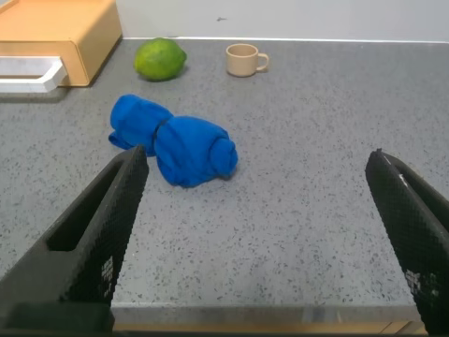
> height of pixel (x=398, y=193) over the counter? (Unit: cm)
18.5 cm
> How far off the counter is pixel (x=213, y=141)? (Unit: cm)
4.8 cm
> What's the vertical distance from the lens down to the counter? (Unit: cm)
25.8 cm
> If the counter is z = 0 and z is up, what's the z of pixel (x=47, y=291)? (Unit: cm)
19.5 cm
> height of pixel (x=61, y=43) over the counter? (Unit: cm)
7.6 cm
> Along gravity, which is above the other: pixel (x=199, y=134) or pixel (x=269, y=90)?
pixel (x=199, y=134)
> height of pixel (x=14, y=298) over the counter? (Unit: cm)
19.5 cm
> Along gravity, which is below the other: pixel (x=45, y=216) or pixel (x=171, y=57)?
pixel (x=45, y=216)
